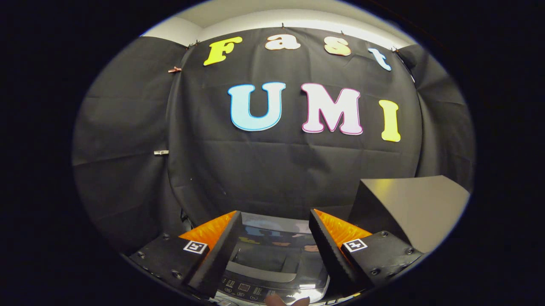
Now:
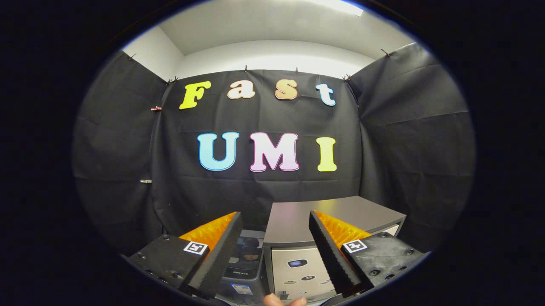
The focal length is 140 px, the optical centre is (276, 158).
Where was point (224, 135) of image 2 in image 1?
[265, 86]
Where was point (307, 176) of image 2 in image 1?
[369, 144]
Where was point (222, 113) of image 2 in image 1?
[261, 64]
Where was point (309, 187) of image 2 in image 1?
[372, 158]
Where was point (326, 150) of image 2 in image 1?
[389, 115]
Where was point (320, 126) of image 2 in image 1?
[381, 88]
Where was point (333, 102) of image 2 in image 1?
[388, 67]
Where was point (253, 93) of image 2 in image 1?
[298, 45]
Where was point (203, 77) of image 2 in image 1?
[231, 35]
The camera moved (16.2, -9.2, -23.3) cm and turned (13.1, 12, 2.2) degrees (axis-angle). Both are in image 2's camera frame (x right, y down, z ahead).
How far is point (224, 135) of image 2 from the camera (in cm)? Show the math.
In image 1: (265, 86)
Lens distortion: too large to triangulate
Depth ~ 97.0 cm
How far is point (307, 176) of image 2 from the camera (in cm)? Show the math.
In image 1: (369, 144)
Lens distortion: too large to triangulate
Depth ~ 100.4 cm
